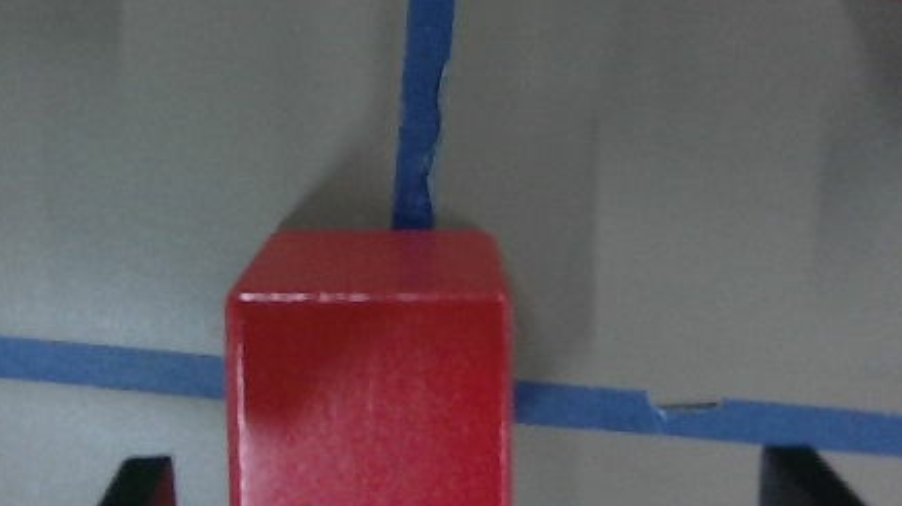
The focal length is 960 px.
> how far forward along the tool axis is the block seen at (370, 397) relative to the finger tips
0.7 centimetres
> Before grasping the block seen at (370, 397), what lateral and vertical alignment move is needed?
1.5 centimetres to the left and 1.0 centimetres up
